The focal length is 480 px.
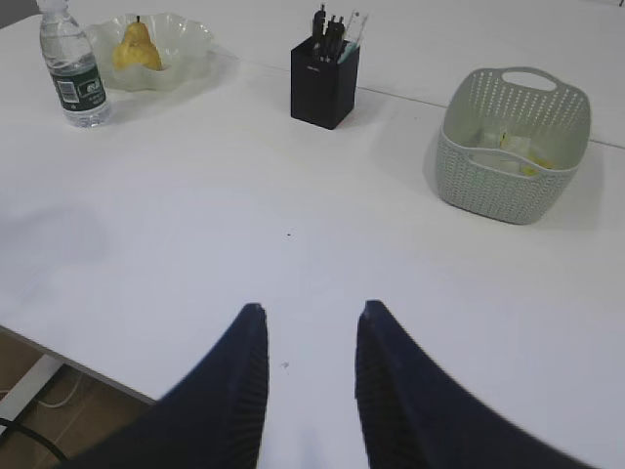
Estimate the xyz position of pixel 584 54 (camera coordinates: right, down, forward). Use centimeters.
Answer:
(49.9, -29.9, 89.3)

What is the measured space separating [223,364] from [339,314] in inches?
15.06

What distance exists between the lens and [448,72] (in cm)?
83.3

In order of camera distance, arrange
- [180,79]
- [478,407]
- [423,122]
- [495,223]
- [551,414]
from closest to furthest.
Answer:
[478,407], [551,414], [495,223], [423,122], [180,79]

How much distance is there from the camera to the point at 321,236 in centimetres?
53.6

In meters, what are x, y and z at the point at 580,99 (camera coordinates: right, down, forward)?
(0.334, -0.146, 0.605)

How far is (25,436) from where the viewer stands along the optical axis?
1.217 meters

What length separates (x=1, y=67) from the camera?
31.67 inches

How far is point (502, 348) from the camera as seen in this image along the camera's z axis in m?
0.438

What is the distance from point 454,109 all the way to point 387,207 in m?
0.157

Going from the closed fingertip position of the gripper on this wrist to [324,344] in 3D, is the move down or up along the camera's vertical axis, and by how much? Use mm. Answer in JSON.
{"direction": "down", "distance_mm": 92}

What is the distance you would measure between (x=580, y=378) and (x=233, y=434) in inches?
17.19

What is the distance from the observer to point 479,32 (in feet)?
3.136

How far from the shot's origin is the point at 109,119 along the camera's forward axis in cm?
69.9

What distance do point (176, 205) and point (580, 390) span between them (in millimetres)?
450

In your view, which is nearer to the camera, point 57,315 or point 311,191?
point 57,315

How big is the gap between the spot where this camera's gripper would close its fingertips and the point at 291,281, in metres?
0.370

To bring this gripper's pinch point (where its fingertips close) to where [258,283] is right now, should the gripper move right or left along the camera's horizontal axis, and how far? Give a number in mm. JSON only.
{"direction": "left", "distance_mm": 55}

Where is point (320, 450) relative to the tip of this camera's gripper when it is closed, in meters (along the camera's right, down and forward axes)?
(0.006, 0.155, 0.250)

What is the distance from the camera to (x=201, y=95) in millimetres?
758

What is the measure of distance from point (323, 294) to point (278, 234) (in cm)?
9.7

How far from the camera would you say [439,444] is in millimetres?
64

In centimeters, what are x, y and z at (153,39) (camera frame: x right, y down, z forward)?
(-28.2, -31.1, 85.0)

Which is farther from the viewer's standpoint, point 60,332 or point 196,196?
point 196,196

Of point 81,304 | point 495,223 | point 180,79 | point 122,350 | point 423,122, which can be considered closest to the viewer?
point 122,350

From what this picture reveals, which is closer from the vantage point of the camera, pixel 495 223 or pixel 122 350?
pixel 122 350

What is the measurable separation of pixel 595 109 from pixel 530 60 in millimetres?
176
